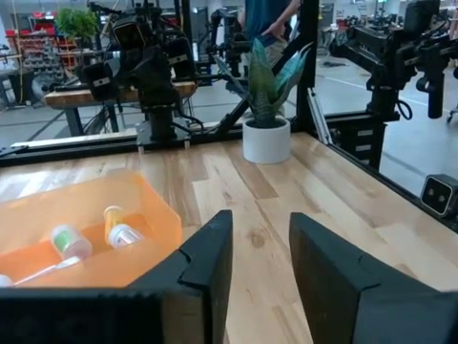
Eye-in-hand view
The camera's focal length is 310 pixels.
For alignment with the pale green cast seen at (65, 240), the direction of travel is left.
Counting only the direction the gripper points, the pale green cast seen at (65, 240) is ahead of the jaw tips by 23 centimeters.
